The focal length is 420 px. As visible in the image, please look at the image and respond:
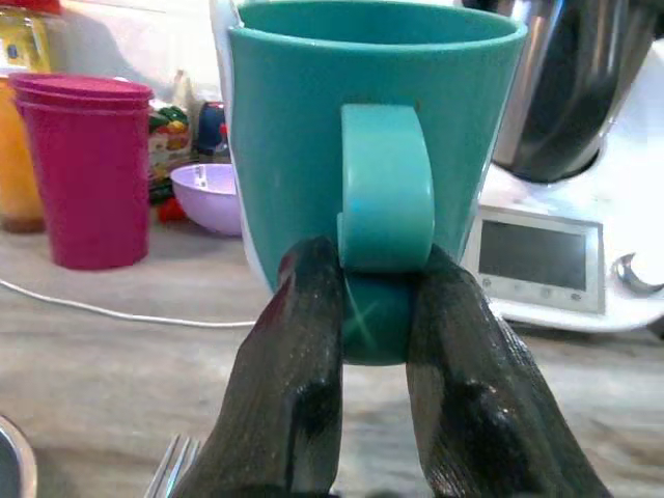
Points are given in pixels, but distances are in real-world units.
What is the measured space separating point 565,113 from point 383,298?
0.328 metres

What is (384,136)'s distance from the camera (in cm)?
7.8

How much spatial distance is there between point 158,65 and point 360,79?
61.2 centimetres

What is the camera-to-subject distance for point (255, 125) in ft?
0.325

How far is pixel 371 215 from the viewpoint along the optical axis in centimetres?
7.2

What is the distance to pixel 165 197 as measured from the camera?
1.690 feet

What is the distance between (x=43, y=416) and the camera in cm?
22.2

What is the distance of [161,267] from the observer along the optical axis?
1.306 ft

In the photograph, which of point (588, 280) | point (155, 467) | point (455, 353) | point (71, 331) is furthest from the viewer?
point (588, 280)

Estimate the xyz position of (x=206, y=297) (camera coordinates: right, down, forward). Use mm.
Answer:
(-104, 44, 356)

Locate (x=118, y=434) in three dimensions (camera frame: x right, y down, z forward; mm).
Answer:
(-108, 97, 217)

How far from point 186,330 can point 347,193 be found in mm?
269

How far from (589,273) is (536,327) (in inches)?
2.44

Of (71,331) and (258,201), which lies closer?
(258,201)

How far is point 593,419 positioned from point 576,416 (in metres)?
0.011

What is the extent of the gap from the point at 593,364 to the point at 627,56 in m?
0.231

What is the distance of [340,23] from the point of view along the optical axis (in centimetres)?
14.9

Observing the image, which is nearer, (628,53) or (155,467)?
(155,467)

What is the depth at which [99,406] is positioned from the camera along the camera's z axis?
9.17 inches

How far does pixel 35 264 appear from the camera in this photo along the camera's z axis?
1.240 feet

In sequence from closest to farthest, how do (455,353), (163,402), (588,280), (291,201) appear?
(455,353) → (291,201) → (163,402) → (588,280)

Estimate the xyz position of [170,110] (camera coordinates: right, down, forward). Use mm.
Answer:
(-202, -171, 534)

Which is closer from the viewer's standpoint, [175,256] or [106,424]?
[106,424]
